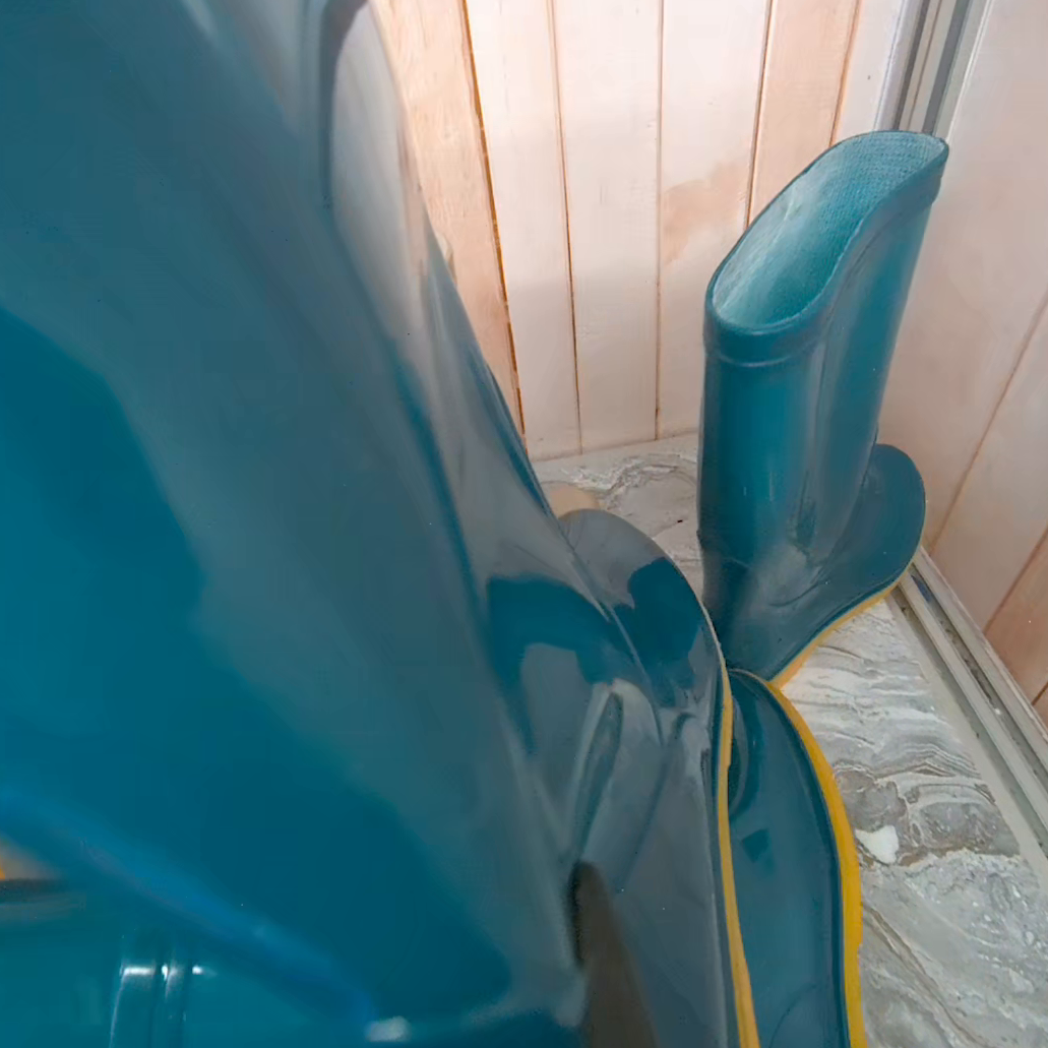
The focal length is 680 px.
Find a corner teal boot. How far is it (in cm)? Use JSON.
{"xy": [810, 245], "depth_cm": 25.8}
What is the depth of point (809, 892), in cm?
29.9
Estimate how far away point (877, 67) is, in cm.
43.8
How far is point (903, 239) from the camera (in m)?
0.29
